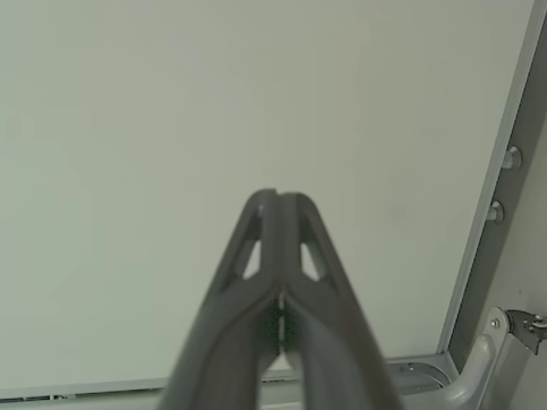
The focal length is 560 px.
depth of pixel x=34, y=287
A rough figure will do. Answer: Roughly 81 centimeters from the viewpoint.
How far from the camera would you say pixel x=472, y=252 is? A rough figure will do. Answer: Roughly 91 centimeters from the viewpoint.
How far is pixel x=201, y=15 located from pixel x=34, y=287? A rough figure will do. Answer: Close to 47 centimeters.
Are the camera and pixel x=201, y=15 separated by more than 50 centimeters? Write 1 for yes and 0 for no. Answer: 1
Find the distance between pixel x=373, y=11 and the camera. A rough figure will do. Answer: Roughly 64 centimeters from the viewpoint.
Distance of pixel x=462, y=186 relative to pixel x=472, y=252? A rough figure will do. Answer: Roughly 14 centimeters.
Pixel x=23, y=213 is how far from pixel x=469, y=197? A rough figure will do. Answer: They're about 64 centimeters apart.
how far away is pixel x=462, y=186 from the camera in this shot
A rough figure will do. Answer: Maybe 82 centimeters.
